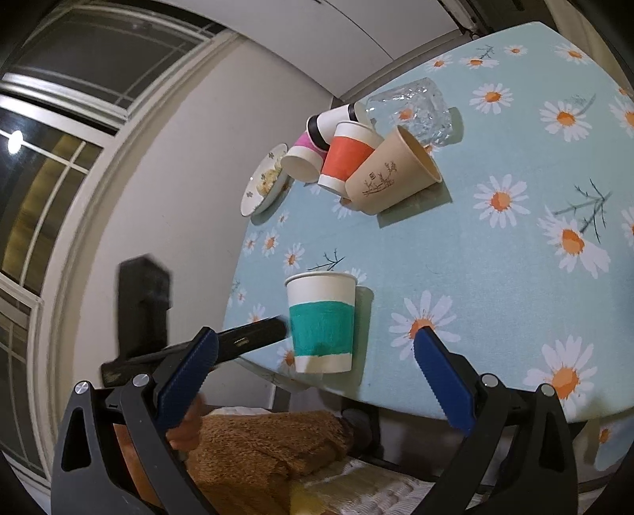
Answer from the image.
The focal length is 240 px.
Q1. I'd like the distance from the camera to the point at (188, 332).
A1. 711mm

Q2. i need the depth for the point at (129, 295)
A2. 153mm

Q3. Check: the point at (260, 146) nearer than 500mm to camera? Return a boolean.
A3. false

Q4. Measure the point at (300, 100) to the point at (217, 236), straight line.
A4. 1006mm

